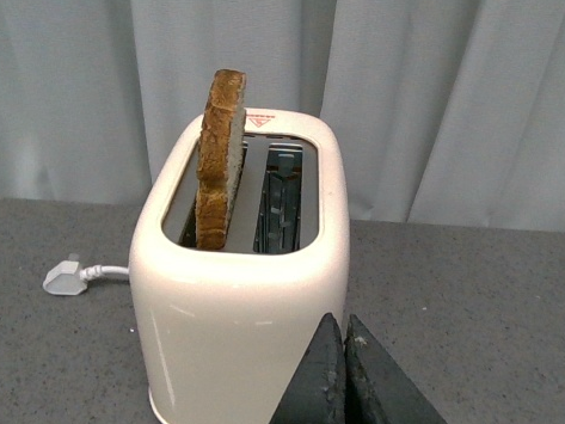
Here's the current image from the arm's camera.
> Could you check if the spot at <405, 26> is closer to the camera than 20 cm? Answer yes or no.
No.
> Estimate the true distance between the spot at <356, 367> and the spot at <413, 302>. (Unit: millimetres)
399 mm.
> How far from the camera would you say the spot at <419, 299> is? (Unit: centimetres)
46 cm.
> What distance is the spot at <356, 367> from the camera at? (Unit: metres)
0.08 m.
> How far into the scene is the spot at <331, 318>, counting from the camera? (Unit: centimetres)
10 cm.
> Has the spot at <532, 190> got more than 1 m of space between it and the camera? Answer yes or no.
No.
